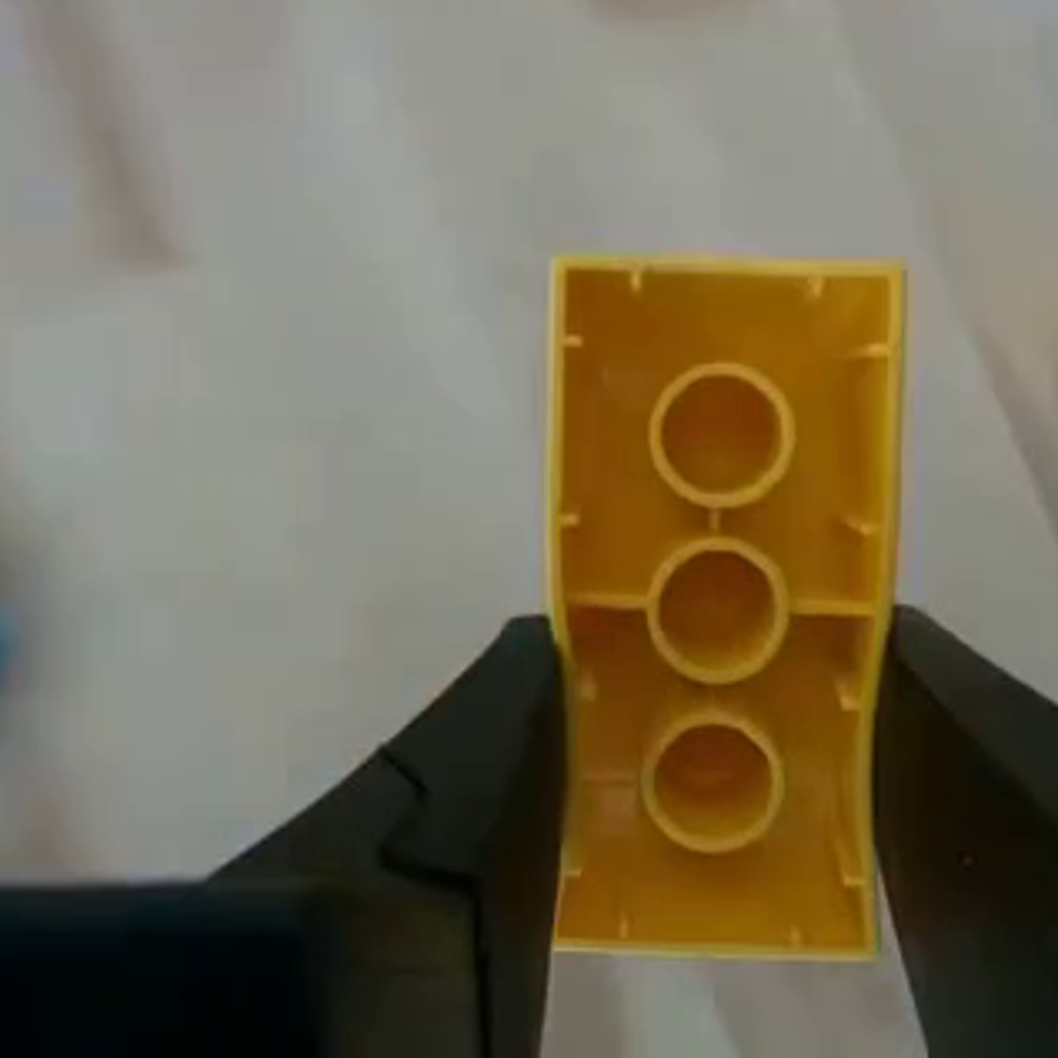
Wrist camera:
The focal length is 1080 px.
- Okay, and how long is the yellow oblong block in centimeters? Format: JSON
- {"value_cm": 6.4}
